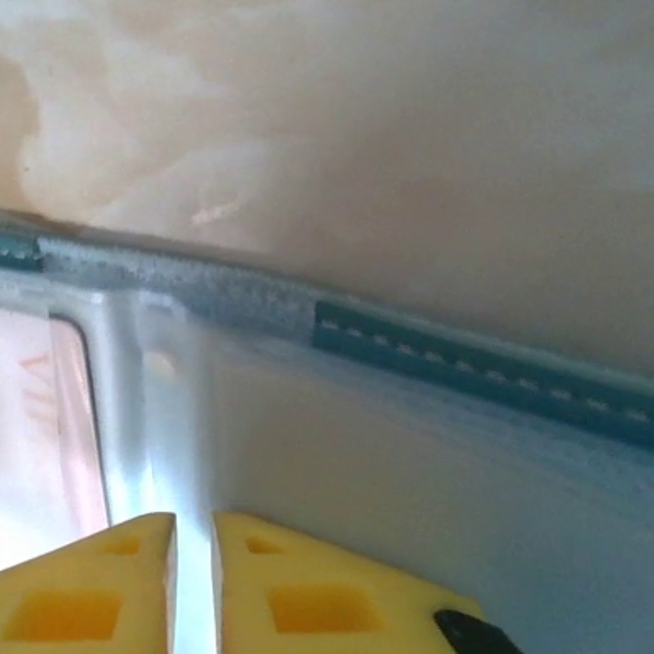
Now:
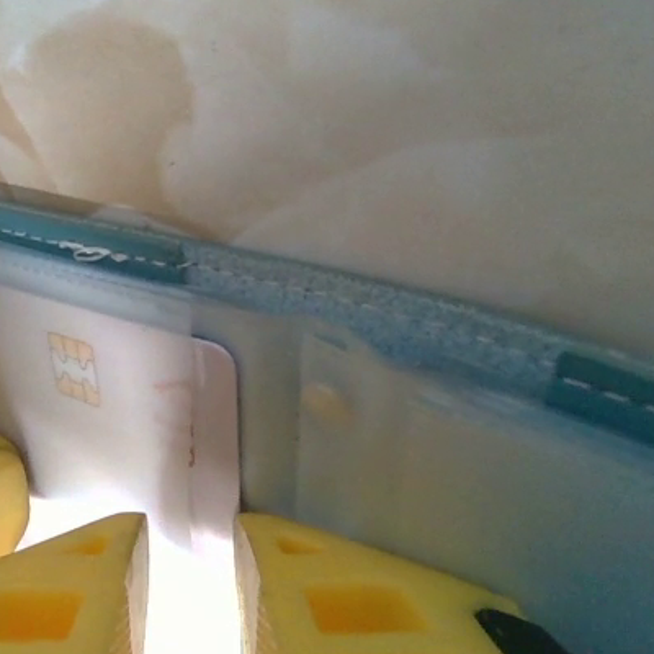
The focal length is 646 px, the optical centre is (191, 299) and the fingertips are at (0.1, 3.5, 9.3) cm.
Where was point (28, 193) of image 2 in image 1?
out of view
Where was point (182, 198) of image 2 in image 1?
[37, 197]
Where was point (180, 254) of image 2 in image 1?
[36, 246]
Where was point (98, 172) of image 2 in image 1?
out of view
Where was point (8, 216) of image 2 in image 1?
out of view
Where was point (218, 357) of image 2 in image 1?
[72, 334]
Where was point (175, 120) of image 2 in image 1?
[26, 132]
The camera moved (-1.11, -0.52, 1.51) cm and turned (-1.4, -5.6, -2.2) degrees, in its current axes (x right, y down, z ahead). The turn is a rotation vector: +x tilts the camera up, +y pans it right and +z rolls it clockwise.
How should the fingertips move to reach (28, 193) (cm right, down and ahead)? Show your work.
Same point in image 1: out of view, so can't triangulate
Depth ≈ 9.4 cm
Right of the camera = (x - centre x) × depth / focal length = (28 - 191) × 9.4 / 646 = -2.4 cm
Down from the camera = (y - centre y) × depth / focal length = (193 - 299) × 9.4 / 646 = -1.5 cm
Offset = (right, down, depth) - fingertips = (-2.4, -1.5, 9.4) - (0.1, 3.5, 9.3) = (-2.5, -5.0, 0.1) cm
Would closing now pinch that exact spot? no
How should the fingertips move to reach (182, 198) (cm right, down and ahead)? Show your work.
Same point in image 1: (37, 197)
Lens distortion: small
Without the rotation = (37, 197) rotated by (1.4, 5.6, 2.2) degrees = (106, 178)
Disparity in x = 106 - 182 = -76 px
Pixels from centre = 106 - 191 = -85 px
Depth = (focal length × move right - pixels from centre × move ahead) / disparity = (646 × (-1.11) - (-85) × 1.51) / (-76) = (-717.06 - (-128.35)) / (-76) = -588.71 / (-76) = 7.7 cm
Right of the camera = (x - centre x) × depth / focal length = (182 - 191) × 7.7 / 646 = -0.1 cm
Down from the camera = (y - centre y) × depth / focal length = (198 - 299) × 7.7 / 646 = -1.2 cm
Offset = (right, down, depth) - fingertips = (-0.1, -1.2, 7.7) - (0.1, 3.5, 9.3) = (-0.2, -4.7, -1.6) cm
Would closing now pinch that exact spot? no
